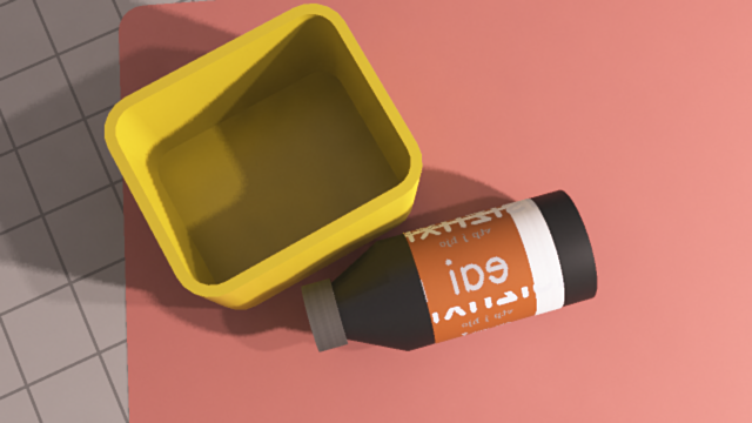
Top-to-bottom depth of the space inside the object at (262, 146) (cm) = 7
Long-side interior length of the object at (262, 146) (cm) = 10
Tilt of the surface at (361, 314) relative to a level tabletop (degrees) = 32
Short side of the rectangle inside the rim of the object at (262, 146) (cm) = 8
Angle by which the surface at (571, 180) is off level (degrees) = 0
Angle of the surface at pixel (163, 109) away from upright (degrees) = 0
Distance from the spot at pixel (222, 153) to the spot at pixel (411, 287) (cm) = 12
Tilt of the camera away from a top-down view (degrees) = 10
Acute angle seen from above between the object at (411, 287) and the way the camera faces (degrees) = 73
